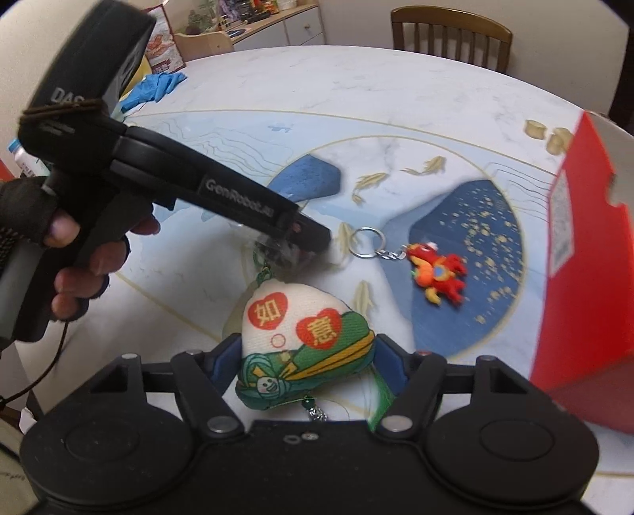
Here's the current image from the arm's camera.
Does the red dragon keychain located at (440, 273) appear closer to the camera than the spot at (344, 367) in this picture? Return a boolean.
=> False
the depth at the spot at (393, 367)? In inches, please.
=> 4.3
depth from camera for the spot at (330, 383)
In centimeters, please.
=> 18.0
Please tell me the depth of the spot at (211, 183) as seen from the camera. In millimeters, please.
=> 106
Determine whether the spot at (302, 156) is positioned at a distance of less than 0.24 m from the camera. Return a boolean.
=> False
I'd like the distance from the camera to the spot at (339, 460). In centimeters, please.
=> 4.7
